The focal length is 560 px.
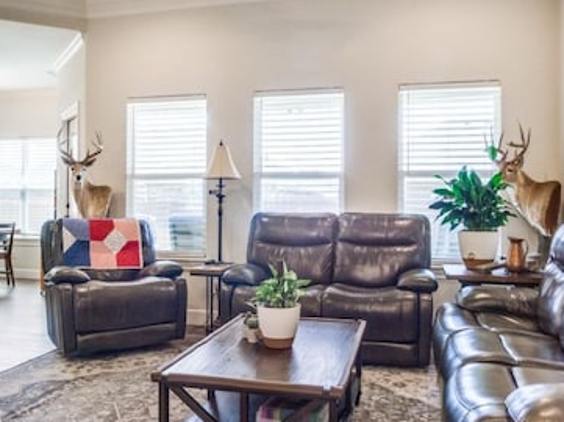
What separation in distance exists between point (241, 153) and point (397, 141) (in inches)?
56.2

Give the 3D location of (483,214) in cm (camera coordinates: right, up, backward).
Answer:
(146, -3, -410)

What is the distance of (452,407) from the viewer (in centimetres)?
189

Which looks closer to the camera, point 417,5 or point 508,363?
point 508,363

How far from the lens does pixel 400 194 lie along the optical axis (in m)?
4.94

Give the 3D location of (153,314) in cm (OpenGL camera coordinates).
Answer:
(-98, -79, -425)

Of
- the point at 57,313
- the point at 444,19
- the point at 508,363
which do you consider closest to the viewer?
the point at 508,363

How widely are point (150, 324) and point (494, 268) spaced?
256 cm

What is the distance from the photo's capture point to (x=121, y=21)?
550cm

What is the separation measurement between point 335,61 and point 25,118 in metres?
5.64

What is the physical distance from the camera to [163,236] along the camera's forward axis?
217 inches

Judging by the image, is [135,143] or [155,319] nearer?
[155,319]

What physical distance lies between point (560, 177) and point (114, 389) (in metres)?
3.73

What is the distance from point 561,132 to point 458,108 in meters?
0.82

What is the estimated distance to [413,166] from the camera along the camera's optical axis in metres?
4.90

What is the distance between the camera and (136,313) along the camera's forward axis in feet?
13.6

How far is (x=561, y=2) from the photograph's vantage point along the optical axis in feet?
14.8

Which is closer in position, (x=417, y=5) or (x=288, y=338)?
(x=288, y=338)

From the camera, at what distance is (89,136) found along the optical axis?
5689 mm

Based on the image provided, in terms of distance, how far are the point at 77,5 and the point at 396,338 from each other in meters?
4.38

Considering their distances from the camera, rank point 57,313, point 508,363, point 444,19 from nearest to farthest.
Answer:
point 508,363, point 57,313, point 444,19

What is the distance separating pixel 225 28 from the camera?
5.23m

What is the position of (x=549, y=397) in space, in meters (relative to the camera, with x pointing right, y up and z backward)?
(0.67, -0.47, -1.42)
